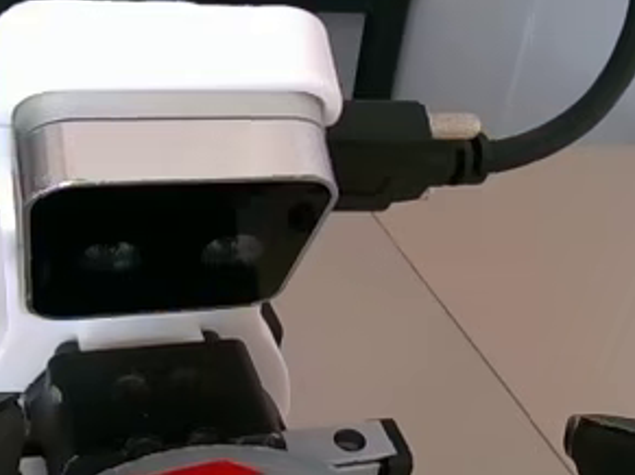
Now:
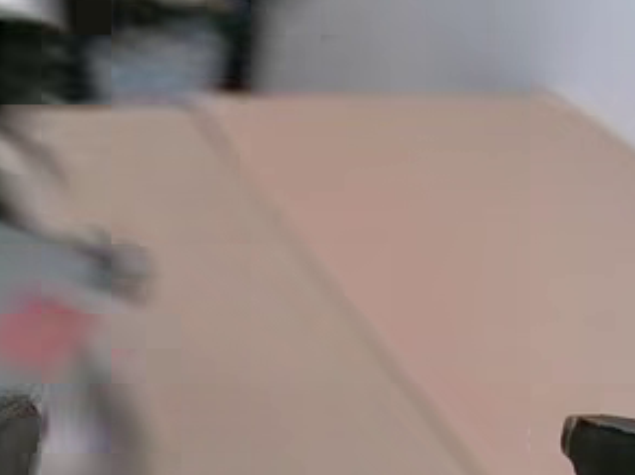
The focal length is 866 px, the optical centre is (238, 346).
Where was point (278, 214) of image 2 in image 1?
[433, 290]
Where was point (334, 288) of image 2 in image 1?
[500, 376]
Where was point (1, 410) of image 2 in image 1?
on the gripper
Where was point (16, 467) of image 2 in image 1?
on the gripper
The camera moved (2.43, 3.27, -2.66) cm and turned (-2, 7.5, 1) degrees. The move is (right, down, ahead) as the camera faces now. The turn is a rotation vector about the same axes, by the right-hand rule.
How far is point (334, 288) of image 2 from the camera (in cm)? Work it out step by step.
Same point in image 1: (500, 376)
Lens distortion: small
Without the rotation = (500, 376) rotated by (2, -7.5, -1) degrees = (380, 342)
Parallax in y = 342 - 288 = 54 px
Pixels from centre = 342 - 346 = -4 px
Depth = (focal length * move down - pixels from centre * move ahead) / parallax = (866 * 3.27 - (-4) * (-2.66)) / 54 = (2831.82 - 10.64) / 54 = 2821.18 / 54 = 52.2 cm
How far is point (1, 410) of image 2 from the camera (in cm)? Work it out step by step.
Same point in image 1: it moves with the camera, so can't triangulate
Depth: about 9.4 cm
